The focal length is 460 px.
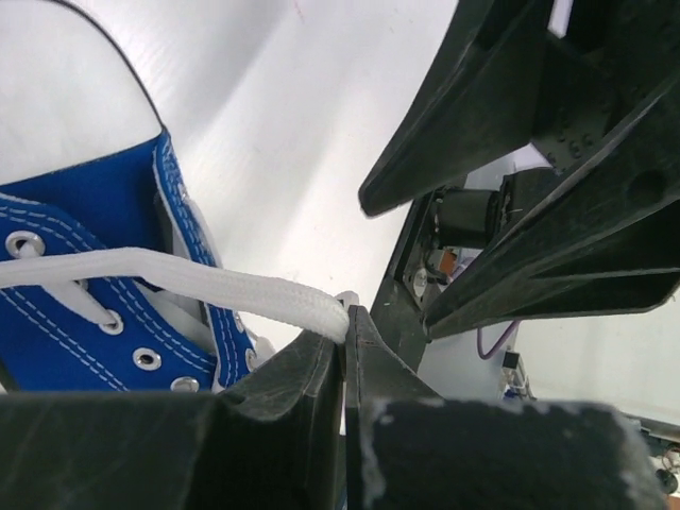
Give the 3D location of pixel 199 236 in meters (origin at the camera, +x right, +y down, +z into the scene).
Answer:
(-0.052, -0.007, 0.174)

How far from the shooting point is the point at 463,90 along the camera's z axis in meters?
0.156

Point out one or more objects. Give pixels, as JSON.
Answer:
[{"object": "white lace", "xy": [172, 274]}]

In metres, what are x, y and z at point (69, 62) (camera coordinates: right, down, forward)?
(-0.102, -0.073, 0.179)

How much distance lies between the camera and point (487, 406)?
3.3cm

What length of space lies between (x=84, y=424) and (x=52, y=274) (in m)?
0.116

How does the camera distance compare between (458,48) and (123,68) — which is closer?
(458,48)

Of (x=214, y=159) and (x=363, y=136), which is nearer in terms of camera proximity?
(x=214, y=159)

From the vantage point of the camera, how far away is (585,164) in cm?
11.6

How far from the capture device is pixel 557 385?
225.3cm

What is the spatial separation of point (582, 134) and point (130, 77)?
0.596 feet

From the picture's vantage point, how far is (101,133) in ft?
0.621

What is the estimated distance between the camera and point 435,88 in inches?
6.29

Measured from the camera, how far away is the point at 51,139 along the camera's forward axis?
0.174 metres

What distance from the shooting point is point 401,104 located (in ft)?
1.343

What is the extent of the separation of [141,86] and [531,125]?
16.7 cm

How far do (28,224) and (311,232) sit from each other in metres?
0.192

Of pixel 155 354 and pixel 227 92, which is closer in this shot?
pixel 155 354
